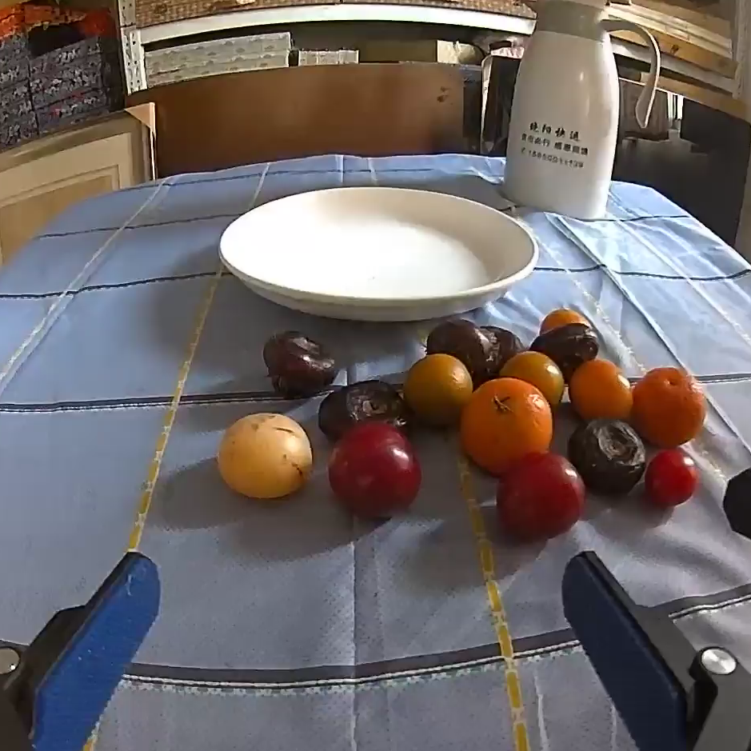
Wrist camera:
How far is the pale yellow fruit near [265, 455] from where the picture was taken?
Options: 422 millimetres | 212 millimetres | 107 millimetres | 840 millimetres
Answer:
212 millimetres
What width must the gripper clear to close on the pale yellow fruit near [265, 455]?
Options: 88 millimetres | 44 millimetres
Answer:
44 millimetres
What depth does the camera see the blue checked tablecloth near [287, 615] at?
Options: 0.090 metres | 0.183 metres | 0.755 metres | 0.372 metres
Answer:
0.183 metres
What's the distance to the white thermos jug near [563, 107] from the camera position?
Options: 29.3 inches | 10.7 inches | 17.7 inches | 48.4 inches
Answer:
17.7 inches
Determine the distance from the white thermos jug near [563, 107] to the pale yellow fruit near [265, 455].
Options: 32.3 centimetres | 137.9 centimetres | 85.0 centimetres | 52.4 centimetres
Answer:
52.4 centimetres
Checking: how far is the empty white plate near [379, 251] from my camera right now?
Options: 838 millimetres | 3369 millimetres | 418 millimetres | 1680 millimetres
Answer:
418 millimetres
